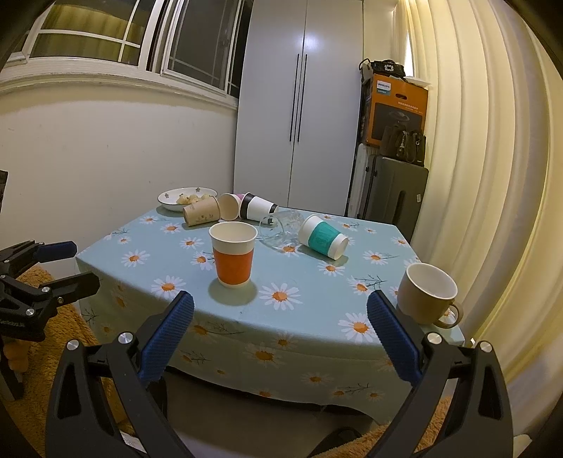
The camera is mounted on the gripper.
Suppose the orange cup @ column 233, row 254 is centered in the frame; which way should the camera turn to center the brown mug instead, left or right?

Right.

If someone said the brown mug is nearer the camera than the black-banded cup @ column 256, row 208, would they be right or wrong?

Right.

To drag the brown mug away from the tan cup @ column 201, row 211, should I pull it leftward in the picture?

No.

To guard the tan cup @ column 201, row 211 against a sideways collision with the teal-banded cup @ column 323, row 241, on which side of the tan cup @ column 201, row 211 should a bumper go, right or left?

Right.

With image rows numbered from the top starting at zero, is the row number of the brown mug smaller than that of the black-banded cup @ column 256, row 208?

No.

Imagine walking toward the camera from a point far beyond both objects along its line of sight. Which would you reach second, the tan cup @ column 201, row 211 or the orange cup @ column 233, row 254?

The orange cup.

